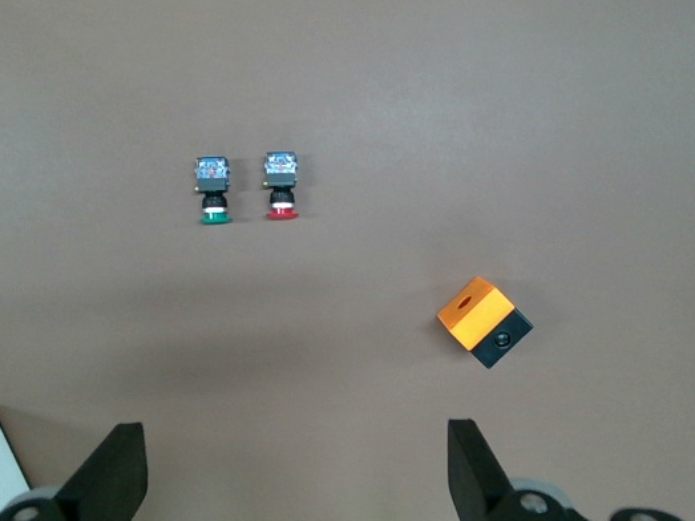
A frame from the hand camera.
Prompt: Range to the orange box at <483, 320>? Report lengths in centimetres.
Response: 58.3 centimetres.

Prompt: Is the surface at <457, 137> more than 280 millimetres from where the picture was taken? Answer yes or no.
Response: Yes.

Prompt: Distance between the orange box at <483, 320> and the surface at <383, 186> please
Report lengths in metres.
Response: 0.198 metres.

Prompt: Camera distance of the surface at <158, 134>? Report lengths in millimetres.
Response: 616 millimetres.

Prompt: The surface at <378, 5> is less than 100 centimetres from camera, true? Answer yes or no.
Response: Yes.

